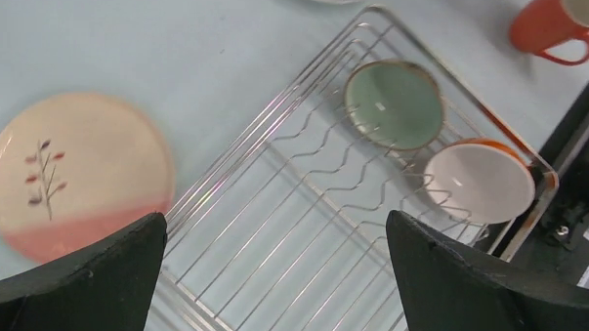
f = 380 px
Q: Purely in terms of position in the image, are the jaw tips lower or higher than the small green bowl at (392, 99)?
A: Lower.
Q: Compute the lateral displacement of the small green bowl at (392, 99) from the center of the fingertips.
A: 130 mm right.
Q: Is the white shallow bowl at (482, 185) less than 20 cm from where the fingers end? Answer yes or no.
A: no
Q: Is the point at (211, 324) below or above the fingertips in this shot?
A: Below.
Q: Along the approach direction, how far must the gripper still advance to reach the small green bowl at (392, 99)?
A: About 260 mm.
